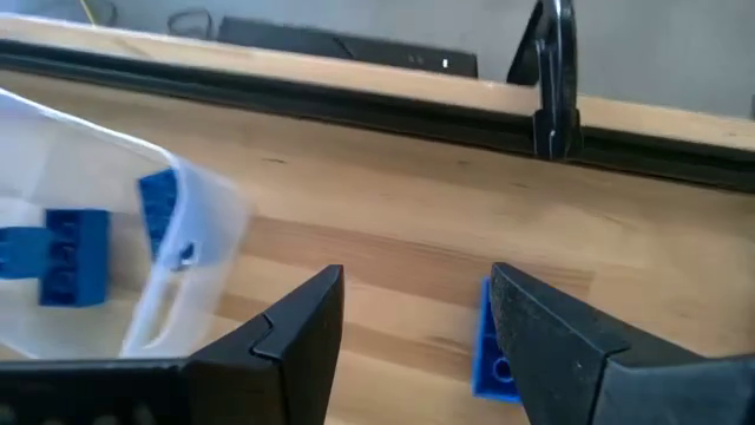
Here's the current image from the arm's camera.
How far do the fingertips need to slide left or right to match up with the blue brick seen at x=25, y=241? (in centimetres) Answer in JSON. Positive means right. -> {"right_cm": -23.8}
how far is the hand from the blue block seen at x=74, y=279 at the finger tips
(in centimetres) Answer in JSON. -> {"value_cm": 25.3}
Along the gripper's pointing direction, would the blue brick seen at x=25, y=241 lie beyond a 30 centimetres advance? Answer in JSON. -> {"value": false}
